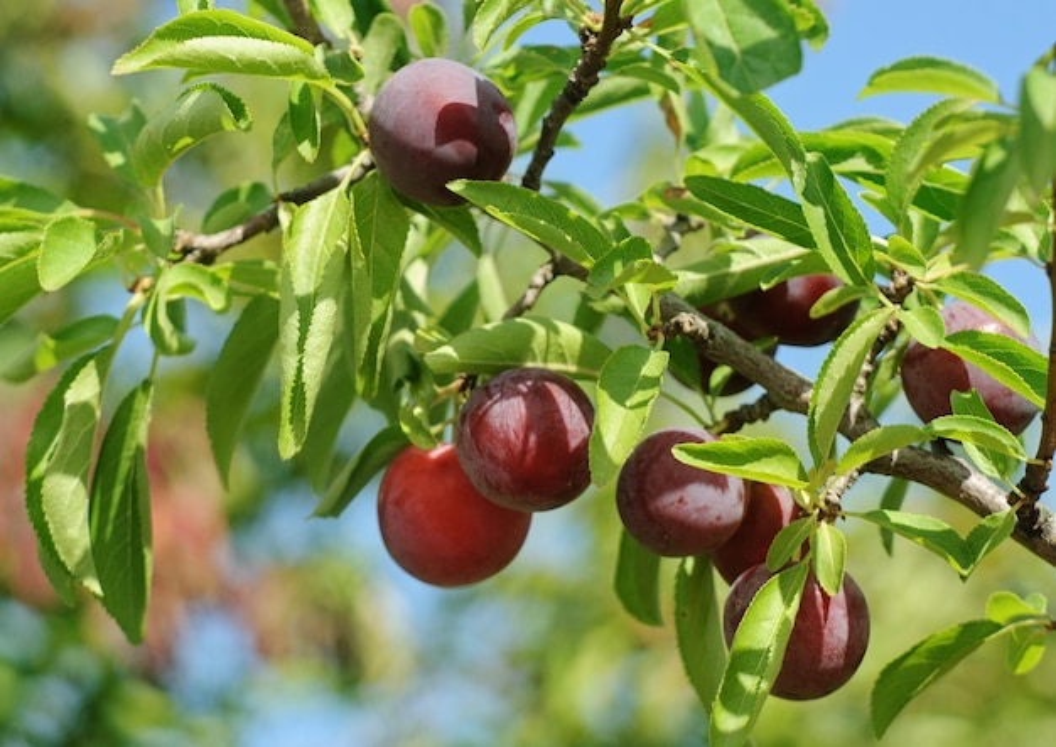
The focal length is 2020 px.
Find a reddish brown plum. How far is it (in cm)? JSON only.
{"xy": [810, 634], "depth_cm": 62.6}
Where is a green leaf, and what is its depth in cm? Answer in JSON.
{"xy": [309, 311], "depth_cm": 62.0}
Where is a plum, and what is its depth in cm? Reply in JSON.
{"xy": [439, 128], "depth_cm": 63.2}
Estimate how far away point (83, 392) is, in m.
0.701
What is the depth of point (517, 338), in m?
0.663
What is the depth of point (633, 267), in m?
0.592
